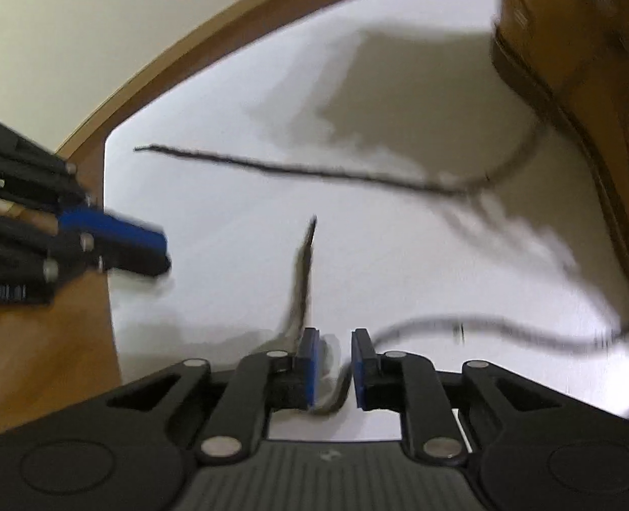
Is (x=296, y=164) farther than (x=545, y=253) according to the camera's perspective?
Yes

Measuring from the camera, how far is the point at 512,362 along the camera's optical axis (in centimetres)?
19.0

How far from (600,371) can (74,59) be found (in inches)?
72.44

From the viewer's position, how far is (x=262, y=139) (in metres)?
0.303

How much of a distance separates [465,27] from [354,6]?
0.405 ft

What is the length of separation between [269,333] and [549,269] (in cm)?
18.7

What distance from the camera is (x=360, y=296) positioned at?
0.772 ft

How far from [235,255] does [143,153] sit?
0.572 feet

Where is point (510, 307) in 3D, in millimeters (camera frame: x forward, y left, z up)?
(201, -116, -32)

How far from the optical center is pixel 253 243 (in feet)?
0.903

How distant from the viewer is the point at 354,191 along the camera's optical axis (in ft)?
0.855

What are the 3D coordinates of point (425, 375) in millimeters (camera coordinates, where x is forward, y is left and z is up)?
(81, -25, -28)

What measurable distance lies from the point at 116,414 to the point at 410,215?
21.5cm

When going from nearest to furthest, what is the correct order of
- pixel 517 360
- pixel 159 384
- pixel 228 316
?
pixel 159 384, pixel 517 360, pixel 228 316

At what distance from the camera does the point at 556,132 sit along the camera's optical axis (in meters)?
0.221

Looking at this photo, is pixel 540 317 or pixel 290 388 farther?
pixel 540 317

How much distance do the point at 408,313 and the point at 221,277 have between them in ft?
0.457

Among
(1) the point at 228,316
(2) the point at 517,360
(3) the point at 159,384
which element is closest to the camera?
(3) the point at 159,384

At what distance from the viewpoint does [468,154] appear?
242 millimetres

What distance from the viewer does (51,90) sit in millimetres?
1261

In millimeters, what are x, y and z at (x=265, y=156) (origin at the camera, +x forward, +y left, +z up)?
(297, 40, 80)

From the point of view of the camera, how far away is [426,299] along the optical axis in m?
0.220

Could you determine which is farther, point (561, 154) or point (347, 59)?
point (347, 59)
